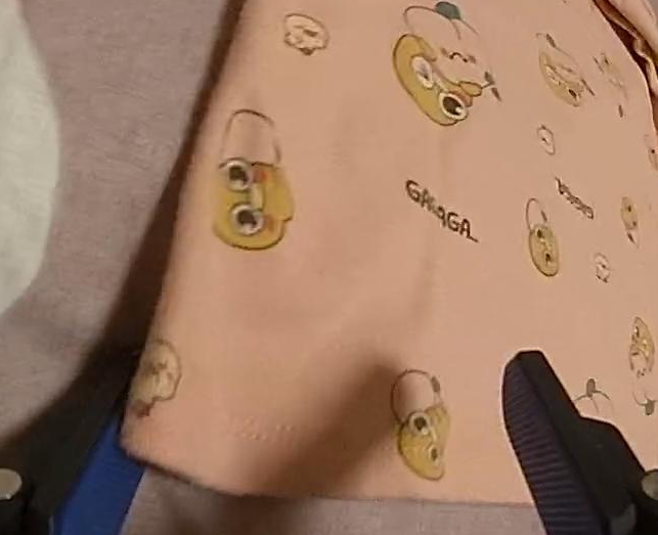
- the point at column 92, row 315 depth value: 4 in
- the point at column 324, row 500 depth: 5 in
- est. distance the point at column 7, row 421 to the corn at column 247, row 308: No corn visible
